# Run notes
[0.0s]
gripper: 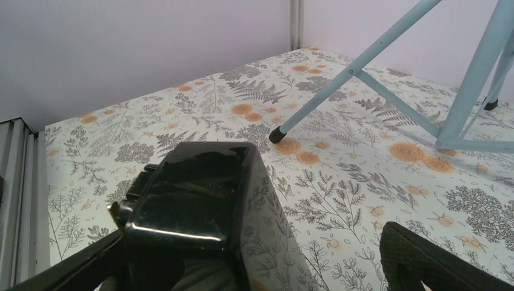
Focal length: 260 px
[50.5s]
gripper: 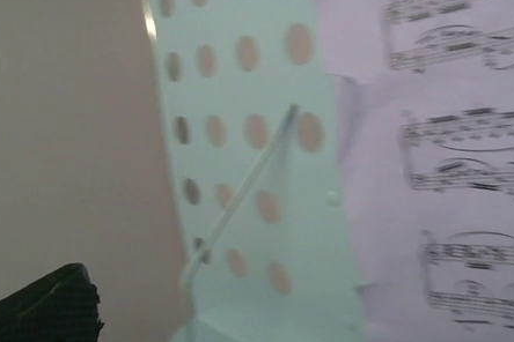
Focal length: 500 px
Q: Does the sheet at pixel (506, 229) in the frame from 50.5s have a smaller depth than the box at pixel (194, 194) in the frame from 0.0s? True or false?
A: False
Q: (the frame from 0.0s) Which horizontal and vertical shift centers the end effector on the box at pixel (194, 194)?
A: Left by 1.7 cm, up by 3.4 cm
